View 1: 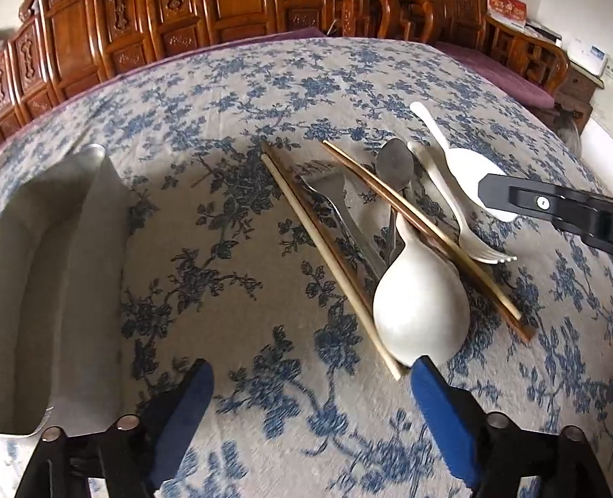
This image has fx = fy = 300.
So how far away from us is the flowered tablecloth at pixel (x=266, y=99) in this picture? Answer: 0.316 m
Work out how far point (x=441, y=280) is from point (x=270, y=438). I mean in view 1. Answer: 0.115 m
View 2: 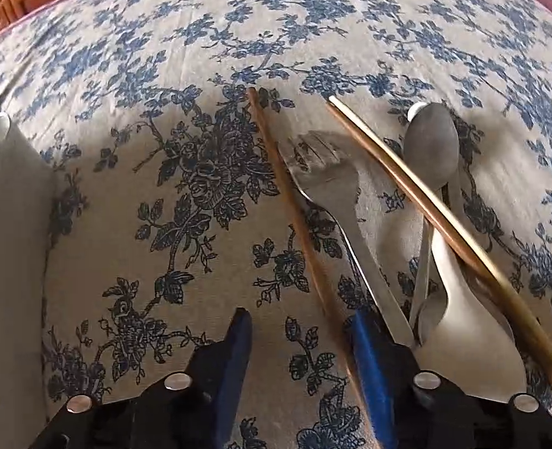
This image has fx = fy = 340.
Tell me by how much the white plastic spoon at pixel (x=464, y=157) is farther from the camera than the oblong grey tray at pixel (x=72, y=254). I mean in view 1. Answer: 0.035 m
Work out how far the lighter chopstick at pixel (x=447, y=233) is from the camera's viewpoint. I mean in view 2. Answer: 0.132 m
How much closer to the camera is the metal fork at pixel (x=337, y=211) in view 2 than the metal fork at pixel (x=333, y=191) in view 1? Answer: 0.063 m
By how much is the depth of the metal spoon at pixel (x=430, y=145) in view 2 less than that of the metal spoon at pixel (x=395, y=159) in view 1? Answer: 0.069 m
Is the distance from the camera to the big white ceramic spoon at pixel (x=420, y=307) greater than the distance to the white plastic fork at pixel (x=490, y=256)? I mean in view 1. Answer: no
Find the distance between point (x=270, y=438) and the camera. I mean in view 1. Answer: 0.119 m
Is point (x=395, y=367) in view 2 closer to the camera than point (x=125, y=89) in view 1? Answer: yes
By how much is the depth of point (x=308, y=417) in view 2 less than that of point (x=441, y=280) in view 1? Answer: 0.029 m
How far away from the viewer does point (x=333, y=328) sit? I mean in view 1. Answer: 0.153 m
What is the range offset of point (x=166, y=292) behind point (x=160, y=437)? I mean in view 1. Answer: 0.106 m
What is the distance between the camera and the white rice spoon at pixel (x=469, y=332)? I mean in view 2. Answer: 0.099 m
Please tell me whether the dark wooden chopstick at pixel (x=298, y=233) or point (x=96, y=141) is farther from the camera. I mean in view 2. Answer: point (x=96, y=141)
